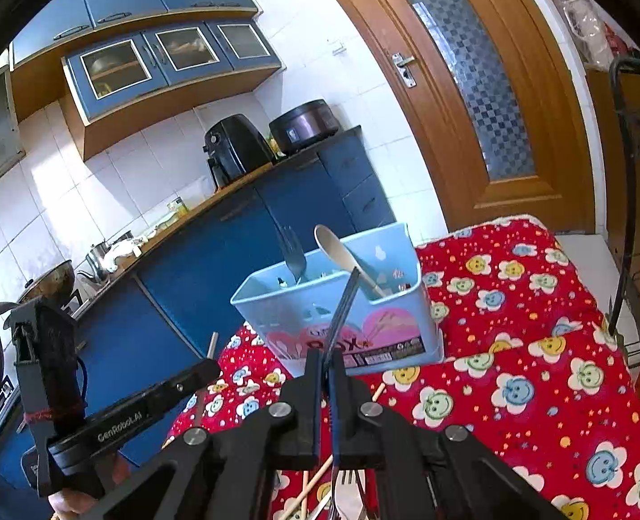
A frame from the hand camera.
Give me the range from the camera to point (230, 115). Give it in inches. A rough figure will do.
54 inches.
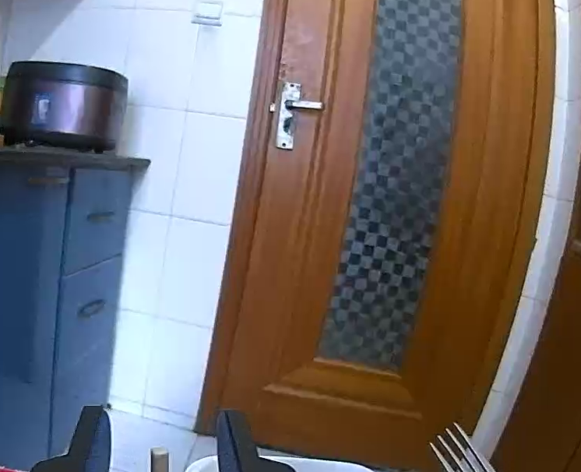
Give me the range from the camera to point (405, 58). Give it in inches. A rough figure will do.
49 inches.
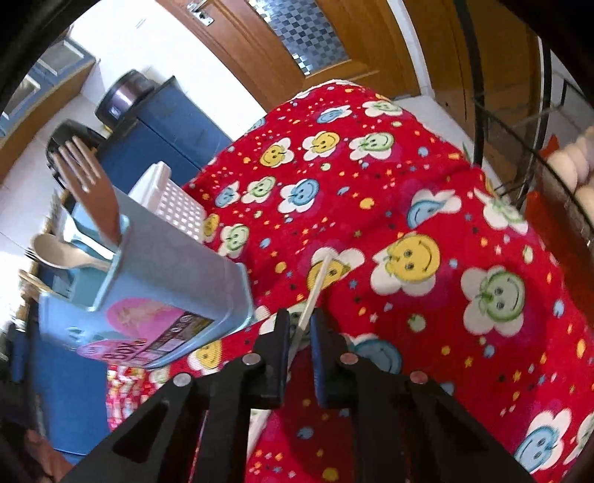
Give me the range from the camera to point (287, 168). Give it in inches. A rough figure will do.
8 inches.
